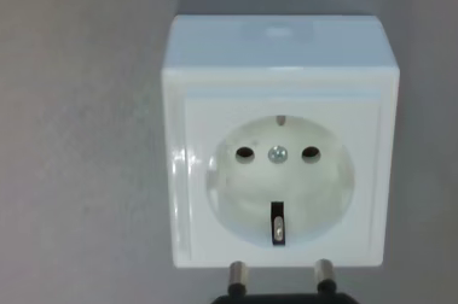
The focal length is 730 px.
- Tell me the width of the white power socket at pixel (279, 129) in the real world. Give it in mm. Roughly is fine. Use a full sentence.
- For the white power socket at pixel (279, 129), the width is 59 millimeters.
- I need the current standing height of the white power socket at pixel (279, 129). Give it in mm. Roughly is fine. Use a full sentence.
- The white power socket at pixel (279, 129) stands 51 millimeters high.
